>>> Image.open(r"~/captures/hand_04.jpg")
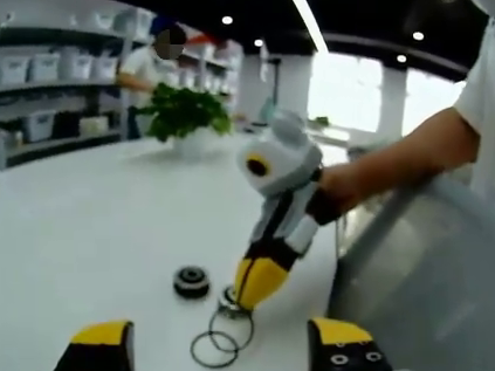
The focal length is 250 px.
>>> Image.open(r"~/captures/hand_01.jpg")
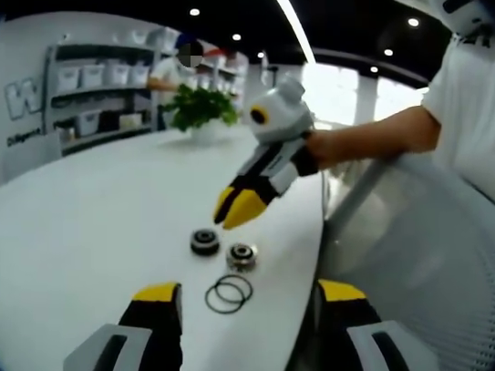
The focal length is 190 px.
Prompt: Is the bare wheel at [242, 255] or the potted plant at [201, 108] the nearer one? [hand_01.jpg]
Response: the bare wheel

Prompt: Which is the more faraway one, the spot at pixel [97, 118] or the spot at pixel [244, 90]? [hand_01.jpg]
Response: the spot at pixel [244, 90]

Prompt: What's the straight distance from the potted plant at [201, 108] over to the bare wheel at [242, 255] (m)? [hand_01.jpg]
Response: around 0.76 m

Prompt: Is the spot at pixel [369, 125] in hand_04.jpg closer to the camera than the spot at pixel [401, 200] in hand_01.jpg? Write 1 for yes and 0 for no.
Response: 0

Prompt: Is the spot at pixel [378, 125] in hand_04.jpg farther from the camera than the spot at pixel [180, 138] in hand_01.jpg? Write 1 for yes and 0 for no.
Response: 1

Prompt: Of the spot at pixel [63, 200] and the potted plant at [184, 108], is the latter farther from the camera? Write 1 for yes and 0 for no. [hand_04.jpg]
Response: 1

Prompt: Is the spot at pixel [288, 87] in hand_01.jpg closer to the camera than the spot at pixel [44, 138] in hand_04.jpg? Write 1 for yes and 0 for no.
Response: 1

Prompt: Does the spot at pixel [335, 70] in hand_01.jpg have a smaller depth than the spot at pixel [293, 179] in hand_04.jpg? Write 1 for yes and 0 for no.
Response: 0

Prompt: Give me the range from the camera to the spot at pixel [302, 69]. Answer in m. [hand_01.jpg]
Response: around 4.54 m

